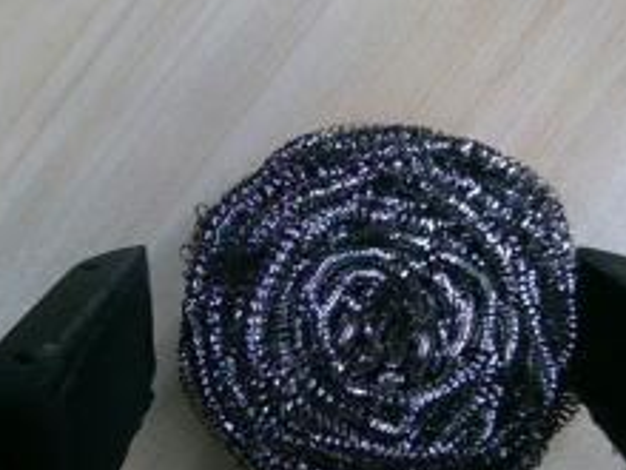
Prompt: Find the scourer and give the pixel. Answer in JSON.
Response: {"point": [379, 326]}

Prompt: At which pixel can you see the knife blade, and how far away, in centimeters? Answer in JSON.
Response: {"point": null, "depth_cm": null}

